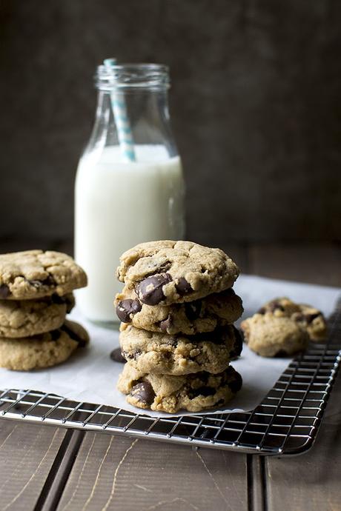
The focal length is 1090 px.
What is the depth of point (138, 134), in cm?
74.8
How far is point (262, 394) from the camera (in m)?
0.620
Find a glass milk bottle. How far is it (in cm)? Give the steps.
Position in the image: (126, 178)
Edge pixels: (101, 321), (144, 65)
Size in the image = √((144 - 101)² + (321 - 65)²) = 260 px
Physical size ≈ 17.7 cm
Depth = focal length · physical size / size in the image = 1090 · 17.7 / 260 = 74.2 cm
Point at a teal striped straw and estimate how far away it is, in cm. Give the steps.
Position in the image: (121, 121)
Edge pixels: (108, 58), (130, 161)
Size in the image = √((130 - 108)² + (161 - 58)²) = 105 px
Physical size ≈ 7.0 cm
Depth = focal length · physical size / size in the image = 1090 · 7.0 / 105 = 72.7 cm
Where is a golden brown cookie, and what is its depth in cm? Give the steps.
Position in the image: (178, 390)
Edge pixels: (117, 387), (239, 389)
Size in the image = √((239 - 117)² + (389 - 387)²) = 122 px
Physical size ≈ 6.6 cm
Depth = focal length · physical size / size in the image = 1090 · 6.6 / 122 = 59.0 cm
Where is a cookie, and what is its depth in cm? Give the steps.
Position in the image: (180, 313)
Edge pixels: (116, 313), (242, 310)
Size in the image = √((242 - 116)² + (313 - 310)²) = 126 px
Physical size ≈ 6.8 cm
Depth = focal length · physical size / size in the image = 1090 · 6.8 / 126 = 58.8 cm
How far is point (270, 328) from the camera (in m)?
0.694
